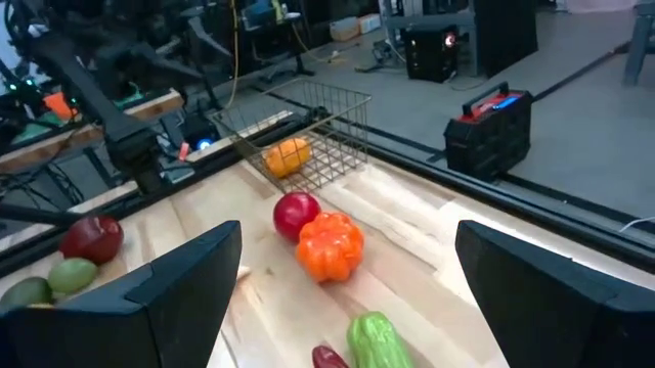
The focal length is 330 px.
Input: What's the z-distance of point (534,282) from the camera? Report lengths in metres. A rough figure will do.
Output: 0.07
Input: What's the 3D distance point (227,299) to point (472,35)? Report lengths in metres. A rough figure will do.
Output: 3.24
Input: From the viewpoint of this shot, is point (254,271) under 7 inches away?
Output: No.
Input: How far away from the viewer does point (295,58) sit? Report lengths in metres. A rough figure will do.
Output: 4.56
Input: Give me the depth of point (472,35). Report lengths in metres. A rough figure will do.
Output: 2.79
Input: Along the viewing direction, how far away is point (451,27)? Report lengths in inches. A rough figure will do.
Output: 113
